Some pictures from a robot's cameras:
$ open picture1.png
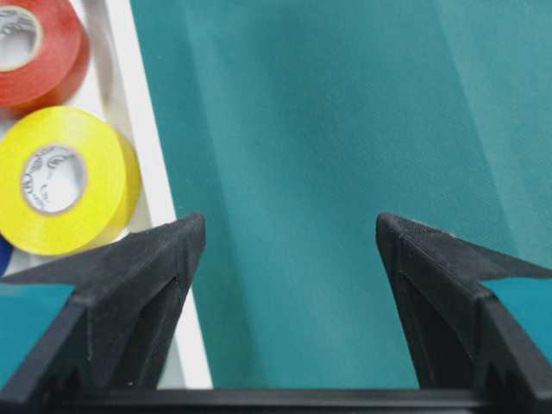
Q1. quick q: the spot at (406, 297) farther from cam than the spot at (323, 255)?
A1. No

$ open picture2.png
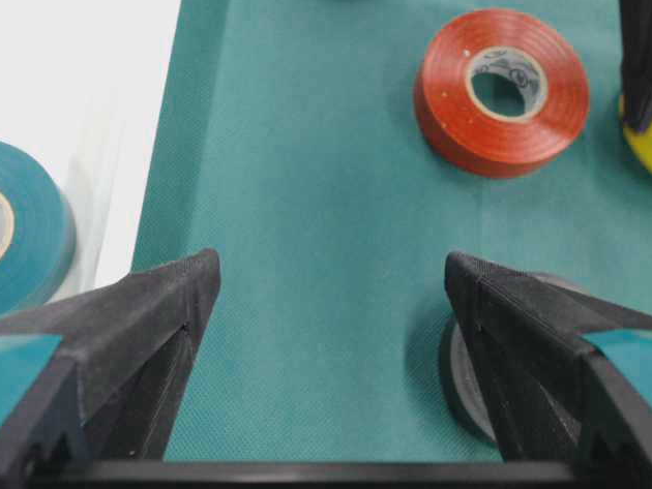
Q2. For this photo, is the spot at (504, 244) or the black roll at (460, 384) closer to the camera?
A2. The black roll at (460, 384)

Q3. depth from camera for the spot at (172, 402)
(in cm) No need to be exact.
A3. Around 13 centimetres

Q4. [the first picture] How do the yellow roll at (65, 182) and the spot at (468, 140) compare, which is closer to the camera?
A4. The spot at (468, 140)

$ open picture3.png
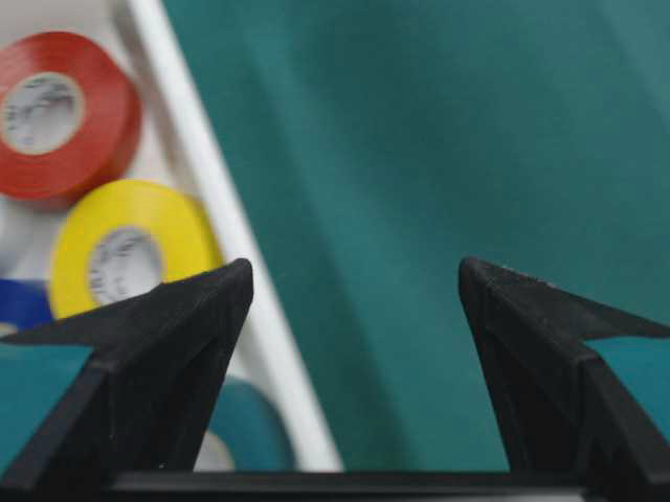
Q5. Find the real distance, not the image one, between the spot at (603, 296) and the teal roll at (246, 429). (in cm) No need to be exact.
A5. Around 13 centimetres

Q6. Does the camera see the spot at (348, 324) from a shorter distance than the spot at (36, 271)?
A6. Yes

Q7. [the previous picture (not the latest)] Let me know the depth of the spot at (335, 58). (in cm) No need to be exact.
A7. Around 30 centimetres

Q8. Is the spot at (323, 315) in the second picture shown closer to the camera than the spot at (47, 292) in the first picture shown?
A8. No

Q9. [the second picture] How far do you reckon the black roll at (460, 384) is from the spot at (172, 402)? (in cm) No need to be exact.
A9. Around 14 centimetres

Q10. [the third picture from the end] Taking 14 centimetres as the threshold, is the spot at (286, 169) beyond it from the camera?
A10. Yes

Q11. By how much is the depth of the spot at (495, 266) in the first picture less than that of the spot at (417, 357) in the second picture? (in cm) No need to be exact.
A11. 15 centimetres

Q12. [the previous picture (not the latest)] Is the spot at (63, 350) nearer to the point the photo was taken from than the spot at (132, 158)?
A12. Yes

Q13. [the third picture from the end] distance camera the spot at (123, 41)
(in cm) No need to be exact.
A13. Around 25 centimetres

